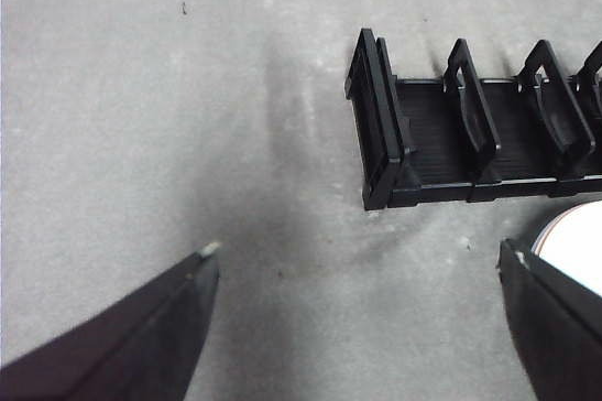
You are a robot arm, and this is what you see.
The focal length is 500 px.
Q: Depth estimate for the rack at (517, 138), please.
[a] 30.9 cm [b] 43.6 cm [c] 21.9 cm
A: b
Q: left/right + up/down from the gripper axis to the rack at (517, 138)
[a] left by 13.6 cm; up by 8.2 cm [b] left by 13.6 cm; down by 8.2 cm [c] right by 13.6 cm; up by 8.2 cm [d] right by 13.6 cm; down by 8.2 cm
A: d
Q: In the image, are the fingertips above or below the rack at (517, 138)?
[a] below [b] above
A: a
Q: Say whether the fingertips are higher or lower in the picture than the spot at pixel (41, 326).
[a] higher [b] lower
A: a
